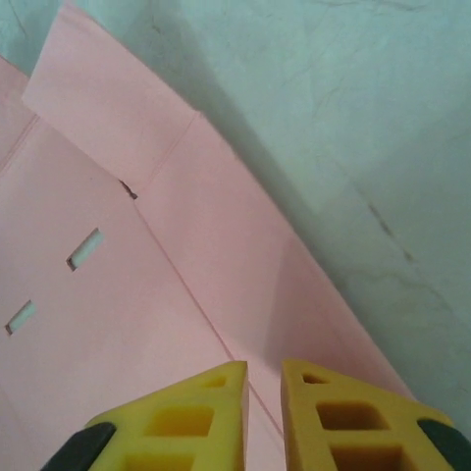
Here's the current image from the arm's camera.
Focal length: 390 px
The approach-axis offset between the TCP and the pink sheet at column 199, row 279 is 0.027 m.
Centering the claw on the pink sheet at column 199, row 279 means moving it 0.018 m left and 0.012 m up.
